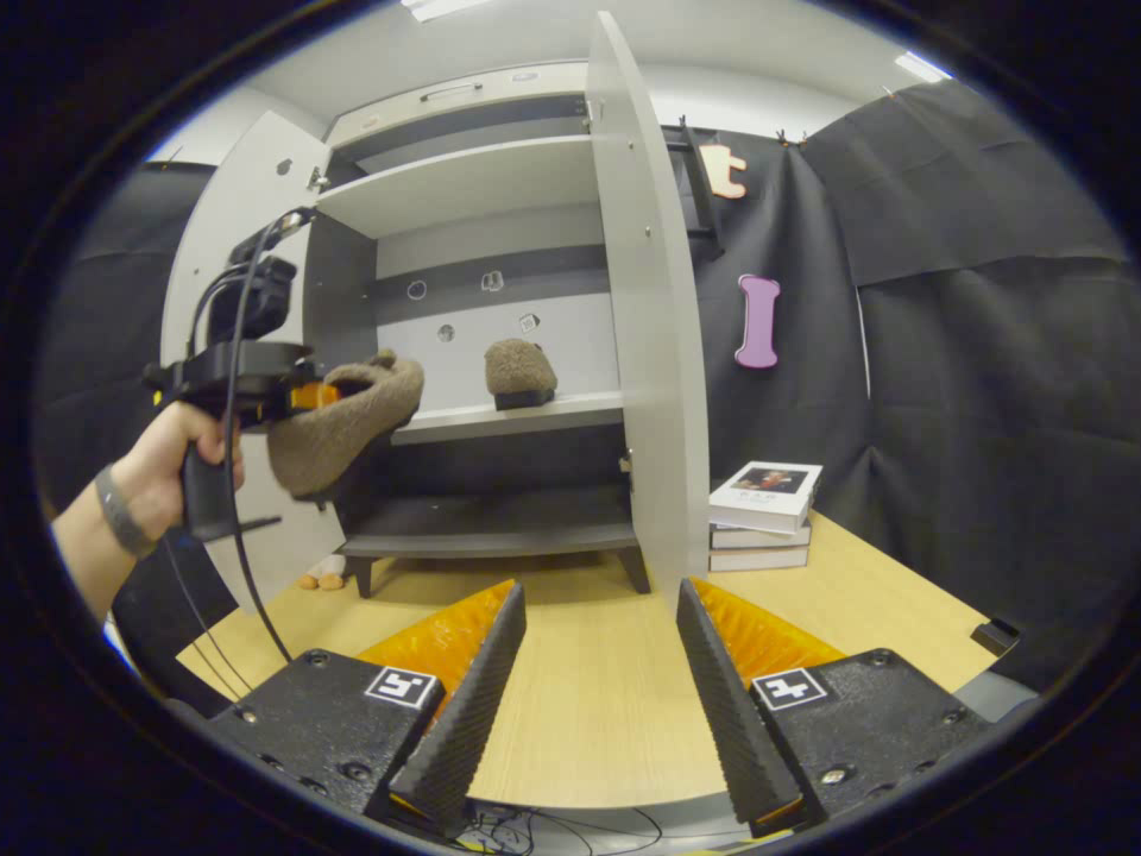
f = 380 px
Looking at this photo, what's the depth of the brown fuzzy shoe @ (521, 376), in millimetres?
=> 404 millimetres
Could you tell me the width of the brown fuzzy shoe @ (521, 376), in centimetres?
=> 8 centimetres
